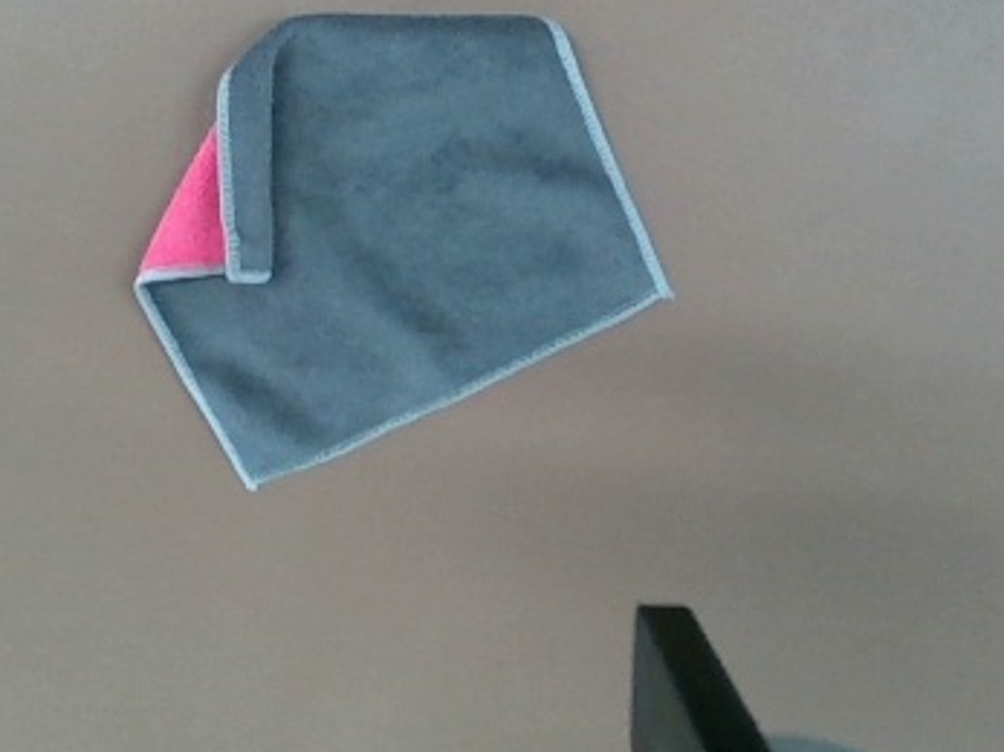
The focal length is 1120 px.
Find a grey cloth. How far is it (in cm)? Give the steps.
Position in the image: (429, 218)
Endpoints: (147, 315), (591, 109)
Size in pixels = sqrt((591 - 147)^2 + (315 - 109)^2) = 489 px
True size: about 24.1 cm
Depth = focal length * true size / size in pixels = 1120 * 24.1 / 489 = 55.2 cm
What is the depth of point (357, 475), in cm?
57.2
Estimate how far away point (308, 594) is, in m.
0.58
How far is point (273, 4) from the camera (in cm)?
53.9
